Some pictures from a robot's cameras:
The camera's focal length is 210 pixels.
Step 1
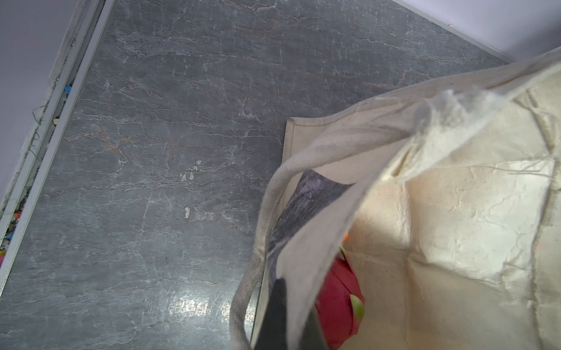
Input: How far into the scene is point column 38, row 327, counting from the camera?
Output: Point column 38, row 327 has a depth from the camera of 24.9 cm.
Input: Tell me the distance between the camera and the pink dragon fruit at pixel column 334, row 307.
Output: The camera sees the pink dragon fruit at pixel column 334, row 307 at a depth of 23.0 cm.
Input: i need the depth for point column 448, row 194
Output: In camera coordinates, point column 448, row 194 has a depth of 24.4 cm.
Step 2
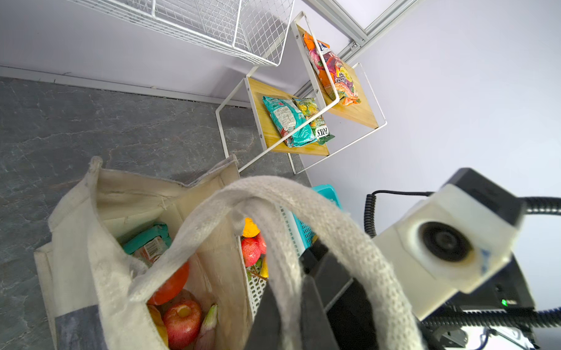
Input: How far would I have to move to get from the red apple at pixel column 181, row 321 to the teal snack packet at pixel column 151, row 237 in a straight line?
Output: The estimated distance from the teal snack packet at pixel column 151, row 237 to the red apple at pixel column 181, row 321 is 12.8 cm.
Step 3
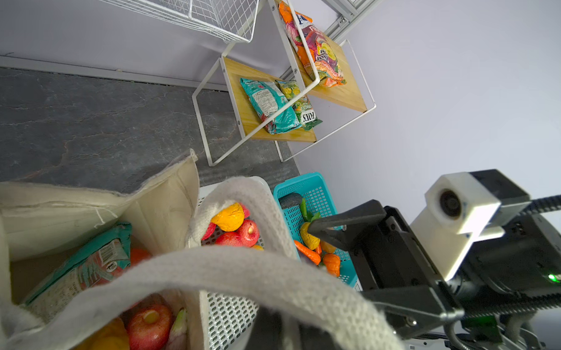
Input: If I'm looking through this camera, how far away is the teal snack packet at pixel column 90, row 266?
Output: The image puts the teal snack packet at pixel column 90, row 266 at a depth of 25.8 cm.
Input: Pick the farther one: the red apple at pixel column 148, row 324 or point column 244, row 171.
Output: Measured from the camera, the farther of the red apple at pixel column 148, row 324 and point column 244, row 171 is point column 244, row 171.
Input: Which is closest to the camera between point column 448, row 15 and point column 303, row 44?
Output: Between point column 448, row 15 and point column 303, row 44, the one more in the foreground is point column 303, row 44.
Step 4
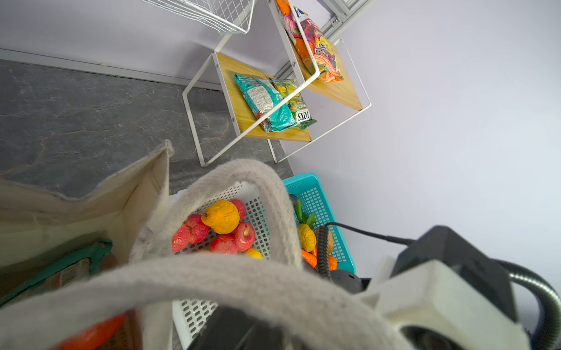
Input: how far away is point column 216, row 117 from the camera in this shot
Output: The distance from the camera to point column 216, row 117 comes out to 63.7 cm.
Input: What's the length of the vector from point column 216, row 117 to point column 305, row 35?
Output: Going straight from point column 216, row 117 to point column 305, row 35 covers 38.0 cm.
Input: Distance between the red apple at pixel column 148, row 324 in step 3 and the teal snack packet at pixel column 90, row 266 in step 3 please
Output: The teal snack packet at pixel column 90, row 266 in step 3 lies at a distance from the red apple at pixel column 148, row 324 in step 3 of about 11.5 cm.
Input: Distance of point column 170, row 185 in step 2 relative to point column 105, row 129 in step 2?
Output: Between point column 105, row 129 in step 2 and point column 170, row 185 in step 2, the distance is 36.6 cm.
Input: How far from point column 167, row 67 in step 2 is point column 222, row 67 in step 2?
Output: The vector from point column 222, row 67 in step 2 to point column 167, row 67 in step 2 has a length of 14.3 cm.
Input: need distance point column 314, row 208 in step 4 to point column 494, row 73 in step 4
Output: The real-world distance between point column 314, row 208 in step 4 and point column 494, row 73 in step 4 is approximately 58.2 cm.
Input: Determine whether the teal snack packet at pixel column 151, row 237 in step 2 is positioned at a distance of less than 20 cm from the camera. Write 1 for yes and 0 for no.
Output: 0
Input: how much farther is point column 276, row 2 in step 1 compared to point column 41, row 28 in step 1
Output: Relative to point column 41, row 28 in step 1, point column 276, row 2 in step 1 is further back by 8.3 cm.
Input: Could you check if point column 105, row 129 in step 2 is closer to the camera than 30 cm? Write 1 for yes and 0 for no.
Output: 0
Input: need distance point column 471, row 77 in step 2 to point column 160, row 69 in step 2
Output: Measured point to point, point column 471, row 77 in step 2 and point column 160, row 69 in step 2 are 82.2 cm apart.
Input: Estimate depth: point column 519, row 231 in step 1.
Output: Looking through the camera, point column 519, row 231 in step 1 is about 21.5 cm away.
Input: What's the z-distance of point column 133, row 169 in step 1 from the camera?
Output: As far as I can tell, point column 133, row 169 in step 1 is 28.7 cm from the camera.
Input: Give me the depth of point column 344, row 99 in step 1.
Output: Point column 344, row 99 in step 1 sits 37.3 cm from the camera.
